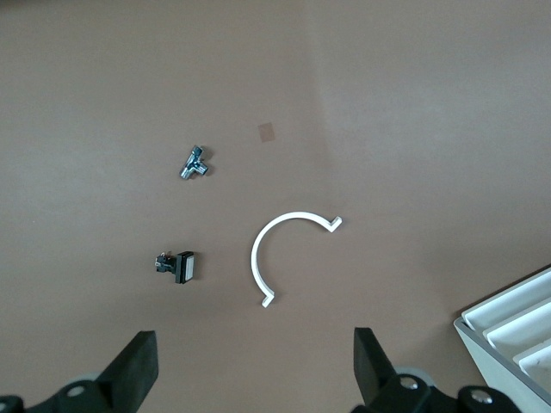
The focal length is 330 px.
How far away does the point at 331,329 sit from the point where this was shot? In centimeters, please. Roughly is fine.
59 centimeters.
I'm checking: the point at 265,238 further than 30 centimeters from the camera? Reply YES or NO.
YES.
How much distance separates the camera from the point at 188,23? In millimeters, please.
556 millimeters.
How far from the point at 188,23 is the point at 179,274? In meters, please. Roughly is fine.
0.42 meters.
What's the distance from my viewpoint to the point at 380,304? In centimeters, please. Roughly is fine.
58 centimeters.
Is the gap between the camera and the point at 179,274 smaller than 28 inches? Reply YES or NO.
YES.
